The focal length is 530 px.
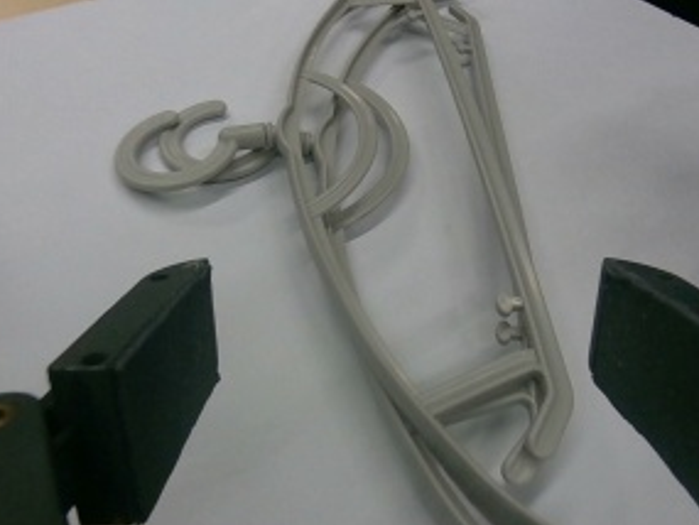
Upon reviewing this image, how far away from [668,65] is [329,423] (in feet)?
1.25

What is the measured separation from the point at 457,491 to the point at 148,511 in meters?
0.13

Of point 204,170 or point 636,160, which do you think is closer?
point 204,170

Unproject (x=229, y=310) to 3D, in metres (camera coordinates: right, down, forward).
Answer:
(-0.052, 0.021, 0.233)

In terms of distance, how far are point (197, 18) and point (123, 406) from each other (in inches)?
14.73

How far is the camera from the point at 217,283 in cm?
24.1

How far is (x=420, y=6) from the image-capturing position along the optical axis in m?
0.38

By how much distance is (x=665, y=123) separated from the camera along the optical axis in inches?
13.76

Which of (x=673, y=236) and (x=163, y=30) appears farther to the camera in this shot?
(x=163, y=30)

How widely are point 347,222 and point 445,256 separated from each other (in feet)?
0.17

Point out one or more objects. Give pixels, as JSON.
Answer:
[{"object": "hangers", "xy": [420, 241]}]

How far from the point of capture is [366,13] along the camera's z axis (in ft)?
1.33

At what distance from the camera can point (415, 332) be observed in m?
0.23

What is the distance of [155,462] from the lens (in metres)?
0.07

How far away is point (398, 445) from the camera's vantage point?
0.20 m

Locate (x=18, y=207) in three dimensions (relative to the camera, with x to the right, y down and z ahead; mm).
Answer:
(-158, -27, 257)

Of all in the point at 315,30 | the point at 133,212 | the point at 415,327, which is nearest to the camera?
the point at 415,327

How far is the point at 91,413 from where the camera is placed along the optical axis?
0.219 feet
